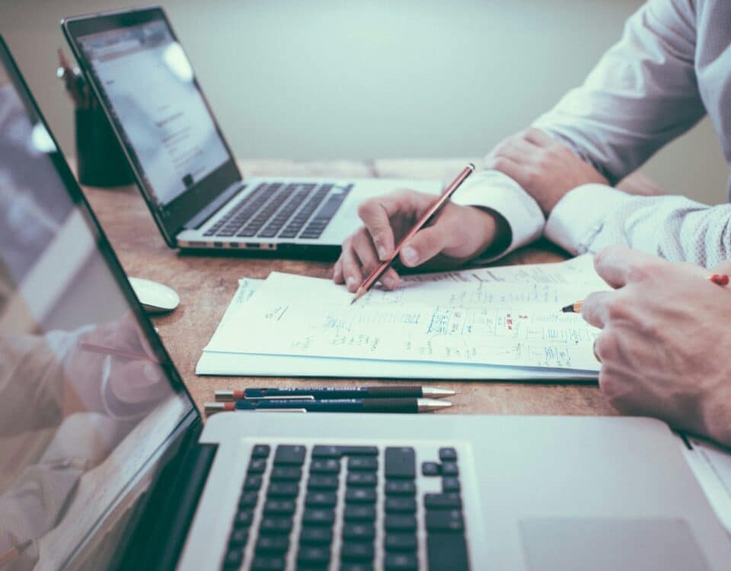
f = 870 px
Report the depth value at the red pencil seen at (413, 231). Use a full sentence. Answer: From the lens, the red pencil seen at (413, 231) is about 63.4 cm away.
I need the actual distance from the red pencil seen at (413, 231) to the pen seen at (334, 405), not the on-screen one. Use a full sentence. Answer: The distance separating the red pencil seen at (413, 231) and the pen seen at (334, 405) is roughly 18.7 cm.
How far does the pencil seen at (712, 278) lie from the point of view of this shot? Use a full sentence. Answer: Measured from the camera, the pencil seen at (712, 278) is 50.8 cm away.
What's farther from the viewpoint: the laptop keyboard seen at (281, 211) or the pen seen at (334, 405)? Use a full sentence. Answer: Looking at the laptop keyboard seen at (281, 211) and the pen seen at (334, 405), the one further back is the laptop keyboard.
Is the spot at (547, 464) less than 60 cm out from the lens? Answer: yep
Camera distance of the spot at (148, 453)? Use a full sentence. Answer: Looking through the camera, the spot at (148, 453) is about 45.1 cm away.
